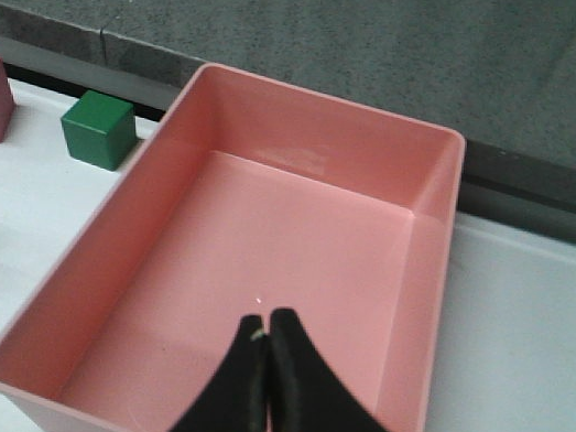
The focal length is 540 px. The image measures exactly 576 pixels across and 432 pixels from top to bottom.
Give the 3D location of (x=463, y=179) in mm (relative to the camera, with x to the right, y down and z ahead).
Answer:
(165, -35, 522)

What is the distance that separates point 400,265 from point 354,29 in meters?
0.25

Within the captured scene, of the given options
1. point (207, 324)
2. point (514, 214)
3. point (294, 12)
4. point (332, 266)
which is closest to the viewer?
point (207, 324)

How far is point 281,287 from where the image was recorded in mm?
462

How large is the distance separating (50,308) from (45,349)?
0.03 meters

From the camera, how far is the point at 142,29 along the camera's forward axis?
512 mm

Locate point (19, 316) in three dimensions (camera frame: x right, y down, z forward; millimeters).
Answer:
(-154, 58, 307)

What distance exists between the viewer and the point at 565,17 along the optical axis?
25.10 inches

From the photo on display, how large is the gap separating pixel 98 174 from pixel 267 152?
16.5 centimetres

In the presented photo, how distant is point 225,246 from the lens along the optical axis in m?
0.48

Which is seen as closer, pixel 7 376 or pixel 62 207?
pixel 7 376

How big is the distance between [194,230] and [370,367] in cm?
18.9

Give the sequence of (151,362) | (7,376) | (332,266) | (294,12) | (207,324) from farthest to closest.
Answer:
1. (294,12)
2. (332,266)
3. (207,324)
4. (151,362)
5. (7,376)

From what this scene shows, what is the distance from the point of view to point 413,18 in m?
0.59

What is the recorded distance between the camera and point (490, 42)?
581 millimetres

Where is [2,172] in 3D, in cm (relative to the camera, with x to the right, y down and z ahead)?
(-26.9, -4.1, 50.3)

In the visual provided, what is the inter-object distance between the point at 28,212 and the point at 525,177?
0.44 m

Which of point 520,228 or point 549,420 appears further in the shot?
point 520,228

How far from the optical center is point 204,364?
16.08 inches

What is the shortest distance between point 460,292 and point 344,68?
0.23 m

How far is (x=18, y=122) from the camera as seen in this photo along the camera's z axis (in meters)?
0.55

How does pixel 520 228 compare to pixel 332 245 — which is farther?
pixel 520 228

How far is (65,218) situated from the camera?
18.90 inches
